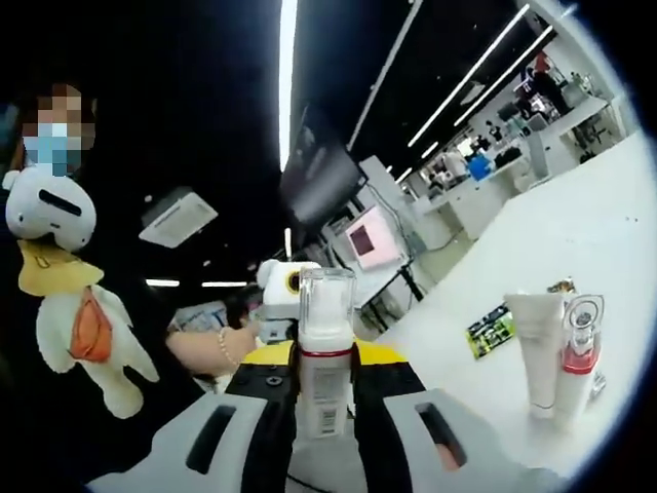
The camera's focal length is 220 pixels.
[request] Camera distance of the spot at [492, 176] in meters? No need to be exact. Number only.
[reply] 1.8
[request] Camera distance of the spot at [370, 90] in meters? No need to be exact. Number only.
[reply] 2.6
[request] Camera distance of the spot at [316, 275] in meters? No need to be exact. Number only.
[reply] 0.1
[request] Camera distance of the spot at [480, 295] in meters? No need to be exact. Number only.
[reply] 0.4
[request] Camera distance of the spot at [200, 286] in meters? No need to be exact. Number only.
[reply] 4.9
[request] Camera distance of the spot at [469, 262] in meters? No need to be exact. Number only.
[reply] 0.7
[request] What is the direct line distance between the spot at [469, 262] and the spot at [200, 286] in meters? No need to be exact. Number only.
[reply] 5.7
